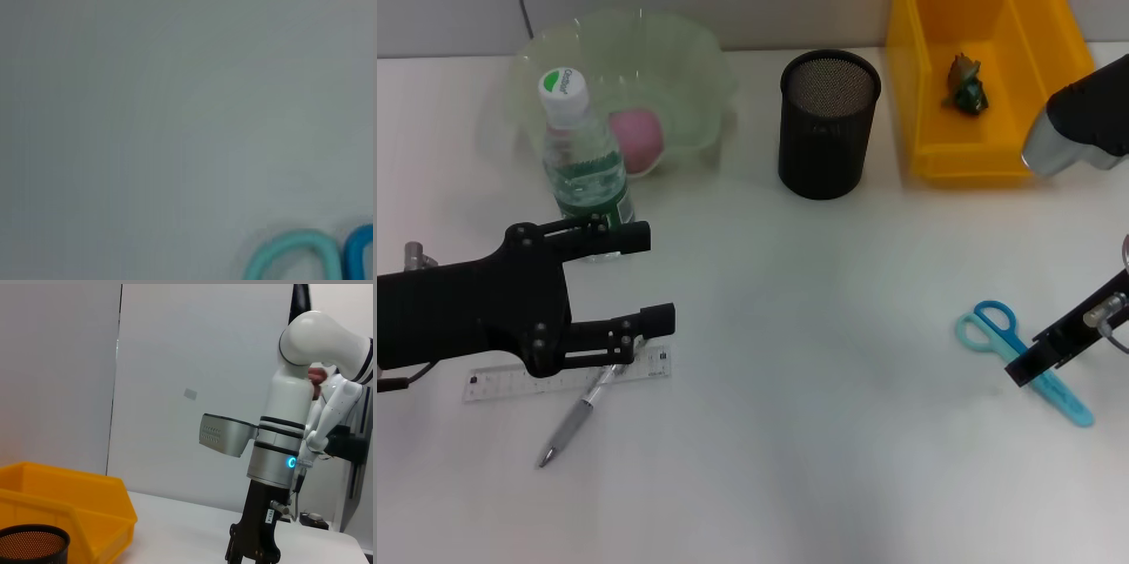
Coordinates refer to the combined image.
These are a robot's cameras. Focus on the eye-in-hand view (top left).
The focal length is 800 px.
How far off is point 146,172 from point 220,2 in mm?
51

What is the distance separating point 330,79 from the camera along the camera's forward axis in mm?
214

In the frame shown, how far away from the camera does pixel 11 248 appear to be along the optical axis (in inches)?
8.26

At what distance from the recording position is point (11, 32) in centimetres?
22.0

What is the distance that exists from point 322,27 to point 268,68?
0.02 metres

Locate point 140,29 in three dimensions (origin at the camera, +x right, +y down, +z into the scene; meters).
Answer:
(-0.013, -0.030, 0.219)

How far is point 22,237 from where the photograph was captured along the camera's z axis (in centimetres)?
21.0

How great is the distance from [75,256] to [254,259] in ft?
0.15

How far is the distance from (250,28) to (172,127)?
0.04m

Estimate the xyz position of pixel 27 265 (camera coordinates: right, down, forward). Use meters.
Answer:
(-0.041, 0.032, 0.209)

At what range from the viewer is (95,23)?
0.721 ft

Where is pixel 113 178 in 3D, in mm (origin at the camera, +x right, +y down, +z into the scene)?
(-19, 10, 212)

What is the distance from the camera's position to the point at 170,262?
208 millimetres

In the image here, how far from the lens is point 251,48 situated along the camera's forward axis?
217 mm

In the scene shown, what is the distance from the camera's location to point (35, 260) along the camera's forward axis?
0.21 metres

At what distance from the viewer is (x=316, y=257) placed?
0.679 feet
